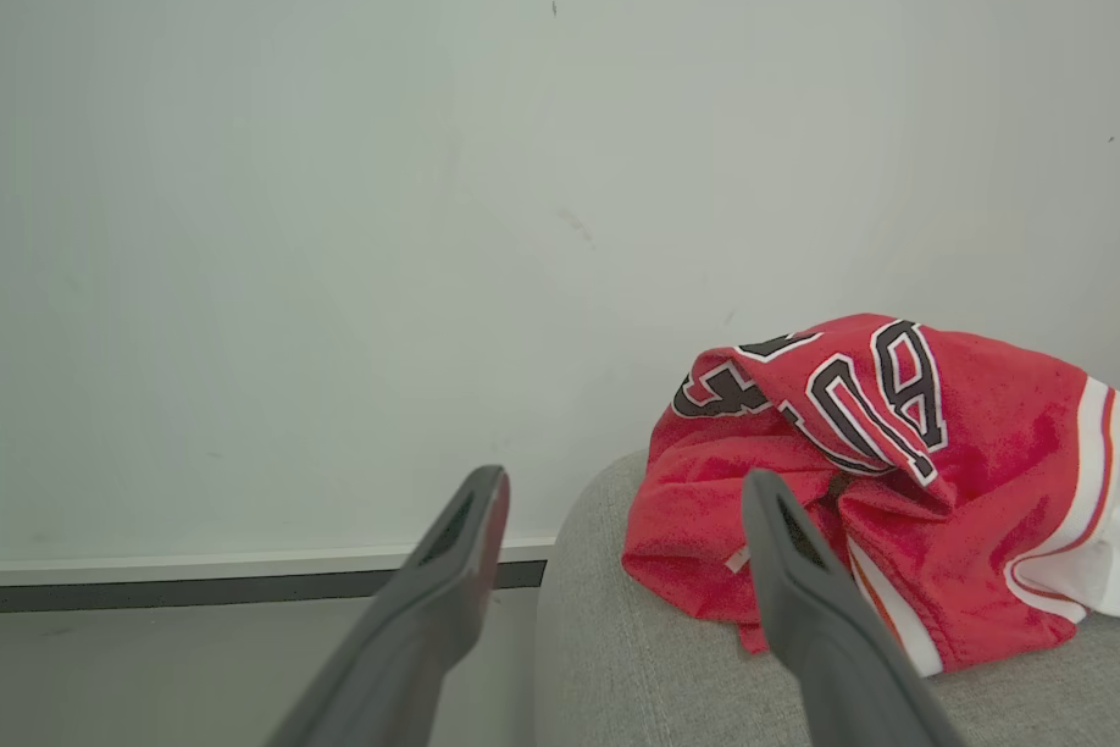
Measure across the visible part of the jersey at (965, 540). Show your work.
Physical span ≈ 13.2 cm
Edges: (949, 670), (991, 339)
Span in the image = √((991 - 949)² + (670 - 339)²) = 334 px
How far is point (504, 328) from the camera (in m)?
0.57
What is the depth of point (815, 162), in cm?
53.4
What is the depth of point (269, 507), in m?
0.62
